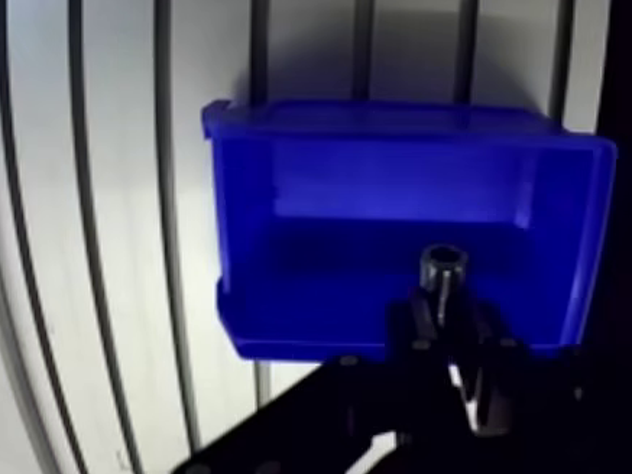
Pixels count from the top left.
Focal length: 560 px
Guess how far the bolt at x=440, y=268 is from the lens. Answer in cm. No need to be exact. 16 cm.
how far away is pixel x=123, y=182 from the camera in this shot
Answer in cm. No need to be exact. 29 cm.
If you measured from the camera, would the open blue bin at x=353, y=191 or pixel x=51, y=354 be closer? The open blue bin at x=353, y=191.
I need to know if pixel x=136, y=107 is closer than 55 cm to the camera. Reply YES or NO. YES.
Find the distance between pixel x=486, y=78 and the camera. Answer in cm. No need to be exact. 26 cm.
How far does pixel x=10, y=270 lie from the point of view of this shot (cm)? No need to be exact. 32 cm.
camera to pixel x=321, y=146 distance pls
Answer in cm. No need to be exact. 27 cm.
